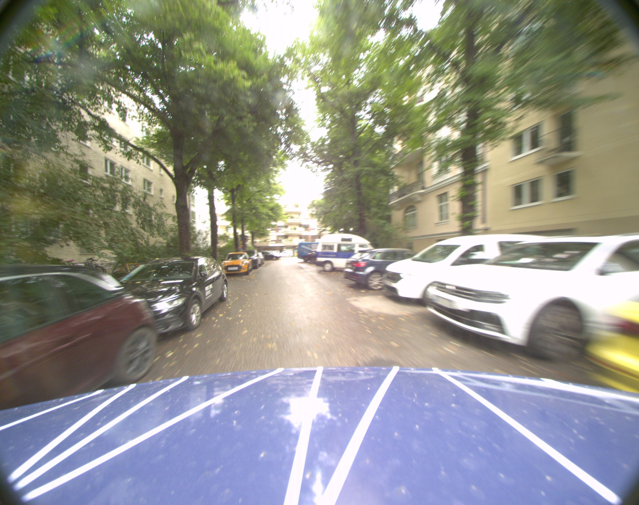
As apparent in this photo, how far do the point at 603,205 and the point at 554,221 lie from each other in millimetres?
1751

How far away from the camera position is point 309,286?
31.2ft

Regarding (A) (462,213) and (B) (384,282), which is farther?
(A) (462,213)

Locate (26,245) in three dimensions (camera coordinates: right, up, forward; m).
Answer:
(-7.97, 0.26, 6.09)

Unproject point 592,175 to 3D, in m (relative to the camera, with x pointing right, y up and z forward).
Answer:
(11.59, 3.38, 9.56)

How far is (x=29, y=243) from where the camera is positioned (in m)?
5.60

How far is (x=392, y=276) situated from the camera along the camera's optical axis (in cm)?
599

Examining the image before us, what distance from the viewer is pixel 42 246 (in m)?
5.57

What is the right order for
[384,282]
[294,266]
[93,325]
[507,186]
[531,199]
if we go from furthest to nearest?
1. [294,266]
2. [531,199]
3. [507,186]
4. [384,282]
5. [93,325]

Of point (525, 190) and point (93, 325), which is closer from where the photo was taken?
point (93, 325)

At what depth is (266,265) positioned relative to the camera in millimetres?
24765

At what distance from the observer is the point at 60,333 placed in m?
2.00

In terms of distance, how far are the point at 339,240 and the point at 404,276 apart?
27.8ft

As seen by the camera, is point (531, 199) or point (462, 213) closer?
point (462, 213)

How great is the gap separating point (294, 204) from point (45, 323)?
55858mm

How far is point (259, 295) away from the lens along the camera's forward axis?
8154mm

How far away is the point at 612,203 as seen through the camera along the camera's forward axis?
9.00m

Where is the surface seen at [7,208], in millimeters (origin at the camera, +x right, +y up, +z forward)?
(-6595, 981, 4729)

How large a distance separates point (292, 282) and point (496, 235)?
42.3ft

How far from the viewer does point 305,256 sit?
26.2 m

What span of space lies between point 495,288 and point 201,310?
549cm

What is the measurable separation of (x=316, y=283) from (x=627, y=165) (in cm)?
1296

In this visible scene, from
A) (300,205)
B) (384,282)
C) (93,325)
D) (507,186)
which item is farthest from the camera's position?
(300,205)
